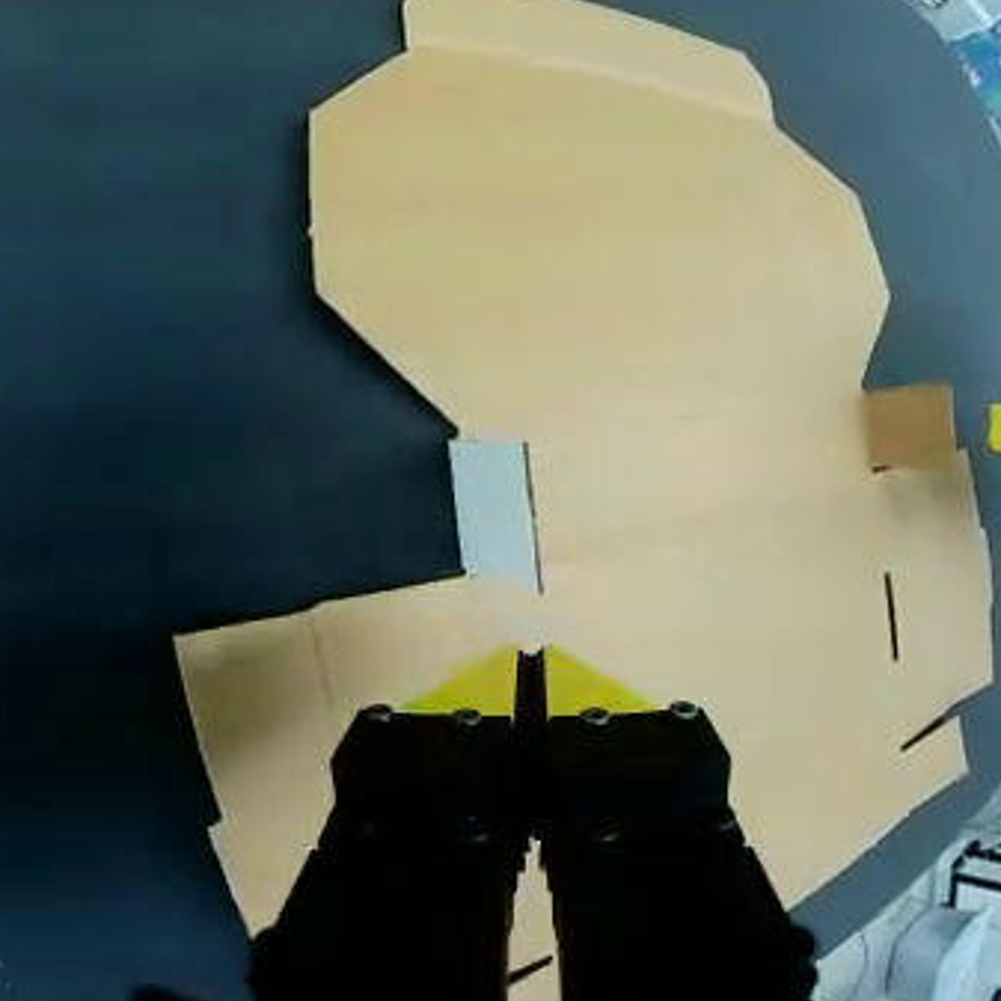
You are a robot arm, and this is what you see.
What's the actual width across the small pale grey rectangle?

0.021 m

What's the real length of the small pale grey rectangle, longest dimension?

0.037 m

